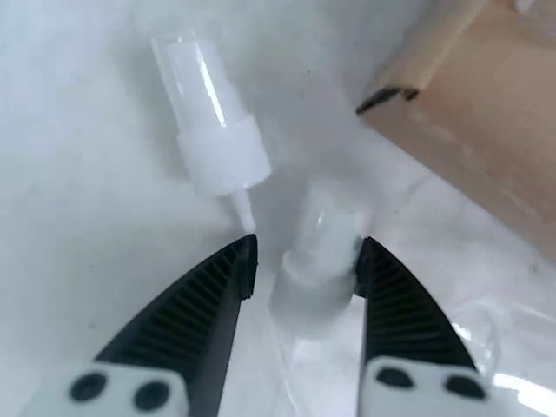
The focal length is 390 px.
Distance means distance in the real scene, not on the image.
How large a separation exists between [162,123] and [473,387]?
0.371ft

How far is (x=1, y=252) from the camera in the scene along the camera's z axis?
0.451 feet

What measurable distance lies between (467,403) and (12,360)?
6.07 inches

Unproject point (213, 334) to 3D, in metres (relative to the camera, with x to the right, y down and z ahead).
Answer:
(-0.018, 0.031, 0.095)

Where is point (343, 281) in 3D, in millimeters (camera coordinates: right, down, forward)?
(18, 24, 129)

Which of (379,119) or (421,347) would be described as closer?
(421,347)

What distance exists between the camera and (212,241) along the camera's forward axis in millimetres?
137

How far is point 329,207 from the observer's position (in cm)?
13.2

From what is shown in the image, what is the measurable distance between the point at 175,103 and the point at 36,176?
5.8cm

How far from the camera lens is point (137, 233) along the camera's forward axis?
139mm

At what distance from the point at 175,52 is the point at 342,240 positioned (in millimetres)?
79

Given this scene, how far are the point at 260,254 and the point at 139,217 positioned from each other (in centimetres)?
4.4

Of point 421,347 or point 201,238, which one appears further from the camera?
point 201,238

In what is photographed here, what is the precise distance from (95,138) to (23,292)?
2.40 inches

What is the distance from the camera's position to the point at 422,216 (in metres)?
0.134

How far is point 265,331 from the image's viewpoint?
142 millimetres

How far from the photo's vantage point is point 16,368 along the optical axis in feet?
0.475

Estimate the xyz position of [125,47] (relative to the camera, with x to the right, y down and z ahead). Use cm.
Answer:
(-5.2, -5.2, 12.7)

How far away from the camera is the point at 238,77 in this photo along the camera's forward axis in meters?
0.127

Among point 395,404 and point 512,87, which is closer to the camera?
point 395,404

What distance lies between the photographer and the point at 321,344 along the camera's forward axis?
142 mm
